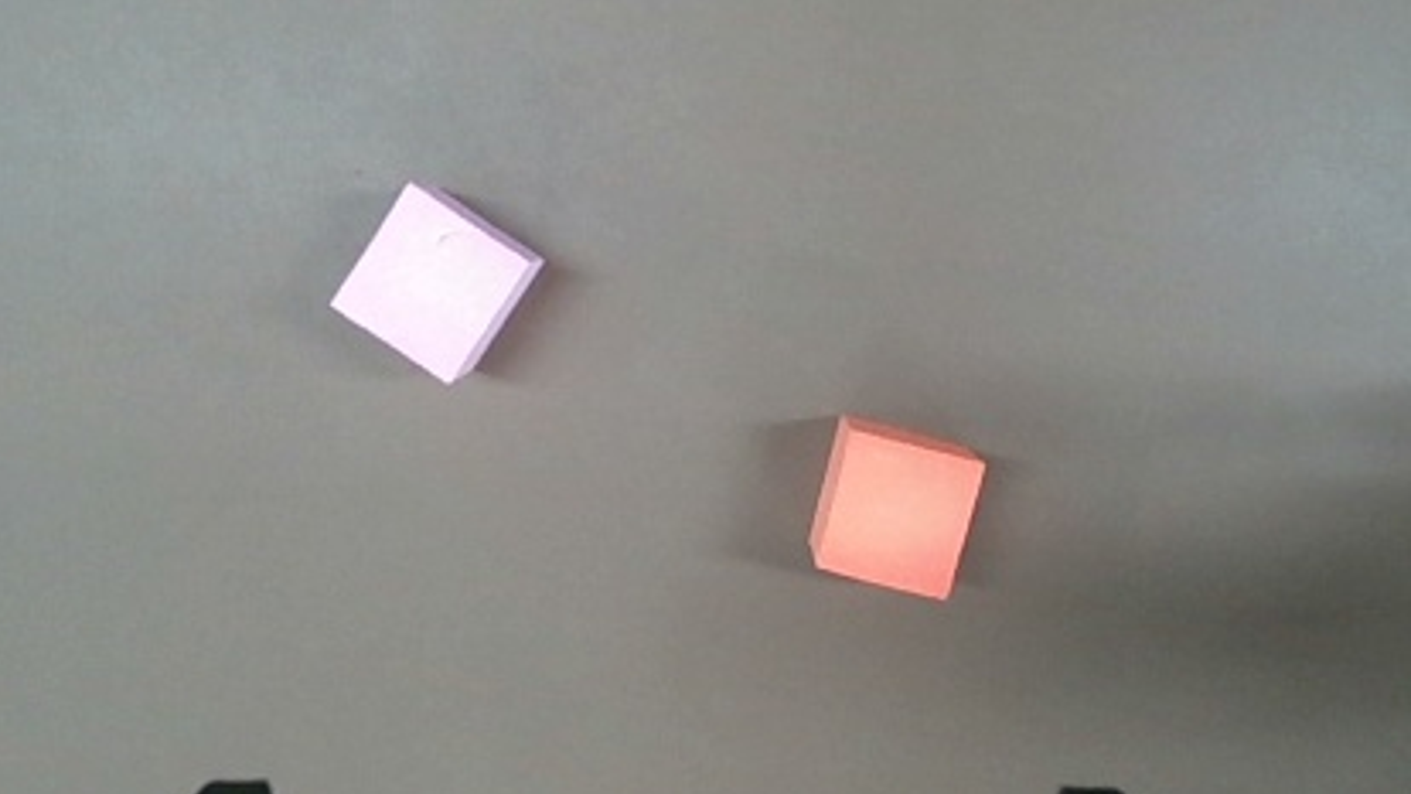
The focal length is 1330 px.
direction to move the pink block @ (437, 281) to reach the orange foam cube @ (898, 495), left or right: right
Along the image's vertical axis, the pink block @ (437, 281) is displaced from the orange foam cube @ (898, 495) in this direction: up.
